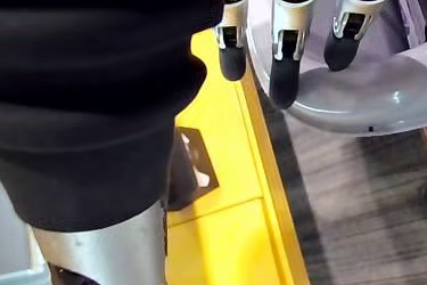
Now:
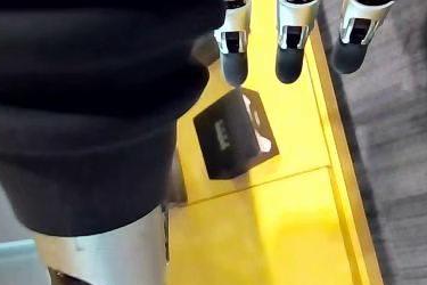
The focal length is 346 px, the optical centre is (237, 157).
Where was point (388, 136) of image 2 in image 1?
[326, 162]
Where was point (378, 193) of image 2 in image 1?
[319, 214]
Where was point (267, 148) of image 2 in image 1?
[205, 183]
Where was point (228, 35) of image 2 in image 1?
on the gripper
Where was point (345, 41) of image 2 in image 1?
on the gripper
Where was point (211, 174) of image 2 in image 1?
hidden
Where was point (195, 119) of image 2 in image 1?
hidden
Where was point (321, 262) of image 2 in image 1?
out of view
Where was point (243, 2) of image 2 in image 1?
on the gripper
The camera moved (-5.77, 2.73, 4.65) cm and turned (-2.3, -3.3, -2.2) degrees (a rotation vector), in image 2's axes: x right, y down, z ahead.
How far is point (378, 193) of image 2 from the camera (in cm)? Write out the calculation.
In image 1: (319, 214)
Lens distortion: small
Without the rotation = (319, 214) rotated by (2.3, 3.3, 2.2) degrees = (338, 204)
Shift in x = 338 - 378 = -40 px
Pixels from centre = 338 - 237 = 101 px
Depth = (focal length · move right - pixels from centre · move ahead) / shift = (346 · (-5.77) - 101 · 4.65) / (-40) = (-1996.42 - 469.65) / (-40) = -2466.07 / (-40) = 61.7 cm
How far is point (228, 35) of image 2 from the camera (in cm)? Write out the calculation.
In image 1: it moves with the camera, so can't triangulate
Depth ≈ 15.5 cm
